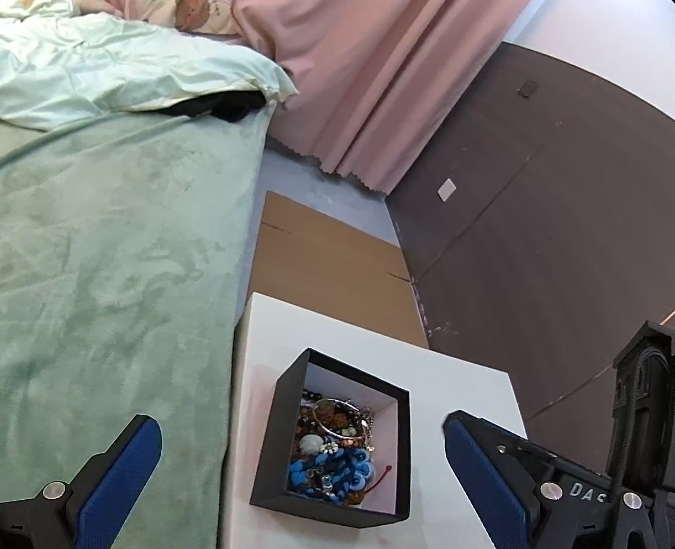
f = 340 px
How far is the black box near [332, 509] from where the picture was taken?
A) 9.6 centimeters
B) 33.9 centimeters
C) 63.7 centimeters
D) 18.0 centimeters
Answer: D)
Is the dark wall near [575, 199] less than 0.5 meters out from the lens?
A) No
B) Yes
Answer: A)
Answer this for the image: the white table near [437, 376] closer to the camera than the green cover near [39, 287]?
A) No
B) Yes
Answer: A)
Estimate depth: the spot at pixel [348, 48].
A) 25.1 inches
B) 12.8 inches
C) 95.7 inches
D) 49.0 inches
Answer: D)
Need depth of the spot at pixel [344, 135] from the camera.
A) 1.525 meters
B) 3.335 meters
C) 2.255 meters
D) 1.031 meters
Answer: A)
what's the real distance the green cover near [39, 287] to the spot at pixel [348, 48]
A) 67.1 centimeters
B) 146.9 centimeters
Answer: B)
